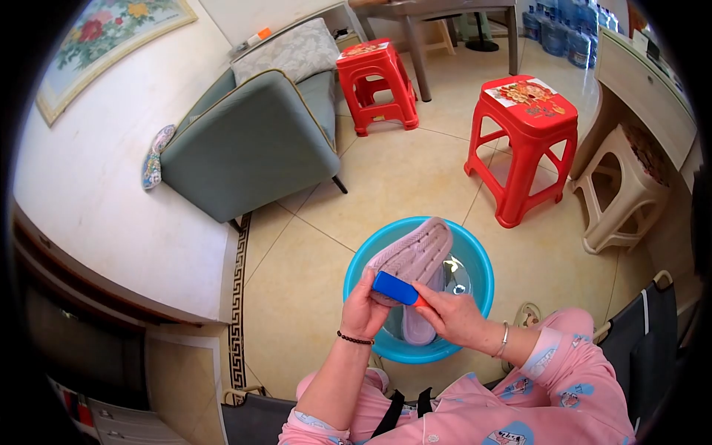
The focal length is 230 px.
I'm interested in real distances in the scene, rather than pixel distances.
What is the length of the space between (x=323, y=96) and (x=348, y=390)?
1.27m

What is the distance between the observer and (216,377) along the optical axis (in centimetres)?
89.7

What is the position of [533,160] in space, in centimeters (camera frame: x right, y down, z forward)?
(51.6, -19.1, 52.1)

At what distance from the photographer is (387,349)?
1.567 ft

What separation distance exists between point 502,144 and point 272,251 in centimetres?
134.6

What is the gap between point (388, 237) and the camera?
58.1cm

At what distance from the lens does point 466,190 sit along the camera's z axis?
0.94 meters

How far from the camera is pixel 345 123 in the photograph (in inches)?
57.78

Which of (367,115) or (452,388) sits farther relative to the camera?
(367,115)

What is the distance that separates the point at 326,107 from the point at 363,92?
20.04 inches

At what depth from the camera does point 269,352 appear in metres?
0.89

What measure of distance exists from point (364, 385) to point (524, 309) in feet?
1.92

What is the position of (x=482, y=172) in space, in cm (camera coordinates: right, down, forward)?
(48.6, -20.5, 80.8)

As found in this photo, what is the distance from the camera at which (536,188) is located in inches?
31.43

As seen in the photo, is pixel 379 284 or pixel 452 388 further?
pixel 452 388

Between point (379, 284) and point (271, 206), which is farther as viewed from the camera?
point (271, 206)

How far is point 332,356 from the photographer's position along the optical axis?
0.32 m

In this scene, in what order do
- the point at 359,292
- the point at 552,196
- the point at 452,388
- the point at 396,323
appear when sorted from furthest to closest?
the point at 552,196 > the point at 396,323 > the point at 452,388 > the point at 359,292

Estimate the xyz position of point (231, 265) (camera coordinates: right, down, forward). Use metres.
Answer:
(-0.769, 0.247, 1.191)

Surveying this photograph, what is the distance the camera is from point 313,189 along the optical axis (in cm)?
122.9

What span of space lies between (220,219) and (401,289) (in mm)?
1186

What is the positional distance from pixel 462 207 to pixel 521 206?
0.27 metres

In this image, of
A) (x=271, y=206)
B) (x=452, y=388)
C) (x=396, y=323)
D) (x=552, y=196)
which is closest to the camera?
(x=452, y=388)
